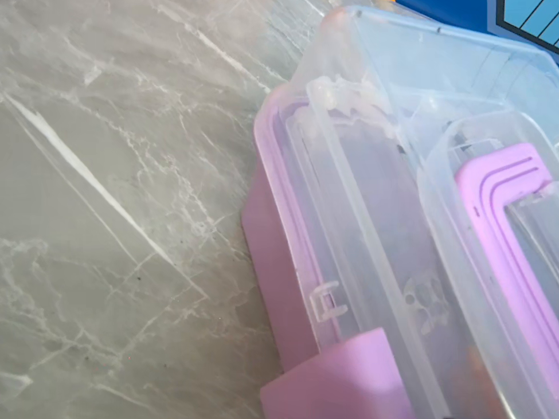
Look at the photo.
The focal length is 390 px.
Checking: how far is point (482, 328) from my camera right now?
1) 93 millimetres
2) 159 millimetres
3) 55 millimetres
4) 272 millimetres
1) 93 millimetres
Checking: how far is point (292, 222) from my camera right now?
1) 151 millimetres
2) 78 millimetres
1) 151 millimetres
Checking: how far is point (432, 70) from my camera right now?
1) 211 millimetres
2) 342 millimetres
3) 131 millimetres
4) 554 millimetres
3) 131 millimetres
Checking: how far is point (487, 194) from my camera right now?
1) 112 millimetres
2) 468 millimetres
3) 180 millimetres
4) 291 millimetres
1) 112 millimetres
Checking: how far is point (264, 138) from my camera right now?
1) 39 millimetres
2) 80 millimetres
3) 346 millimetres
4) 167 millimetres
4) 167 millimetres
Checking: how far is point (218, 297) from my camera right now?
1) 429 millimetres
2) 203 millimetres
2) 203 millimetres
